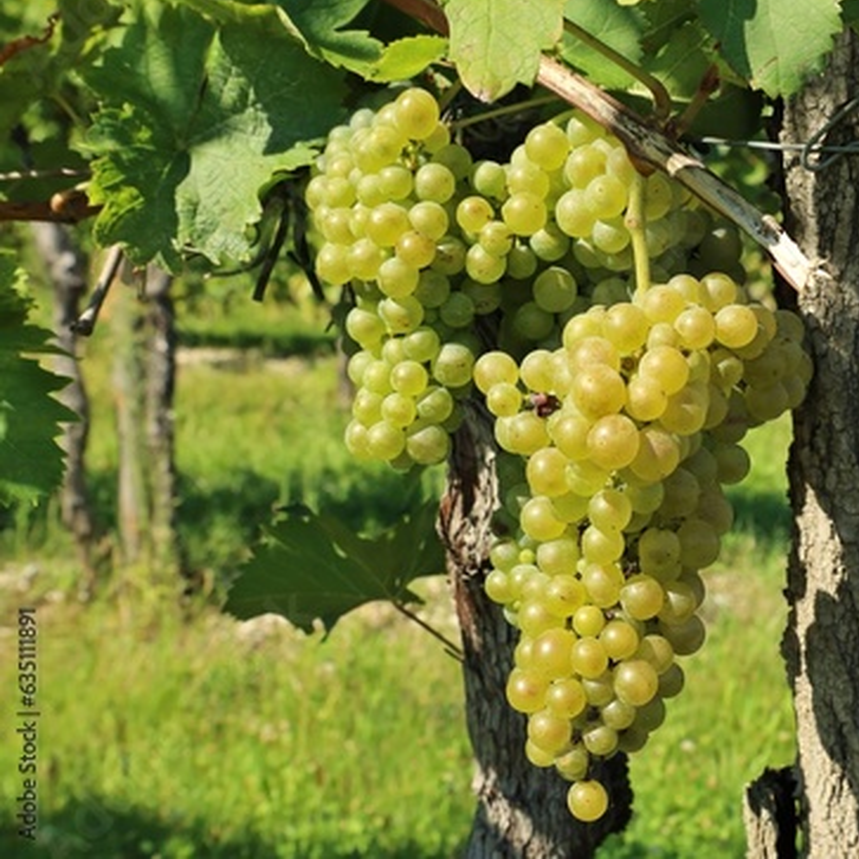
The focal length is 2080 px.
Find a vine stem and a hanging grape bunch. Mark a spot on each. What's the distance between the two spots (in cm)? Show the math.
Vine stem: at (637, 233), depth ~ 64.0 cm
Hanging grape bunch: at (557, 394), depth ~ 62.2 cm
Offset across the image ~ 5.5 cm
Depth offset = 64.0 - 62.2 = 1.8 cm
Distance = sqrt(offset across the image**2 + depth offset**2) = sqrt(5.5**2 + 1.8**2) = 5.8 cm
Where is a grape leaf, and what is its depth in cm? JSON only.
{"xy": [199, 131], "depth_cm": 74.1}
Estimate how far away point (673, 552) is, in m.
0.626
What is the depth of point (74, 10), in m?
0.868
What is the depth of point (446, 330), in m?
0.688
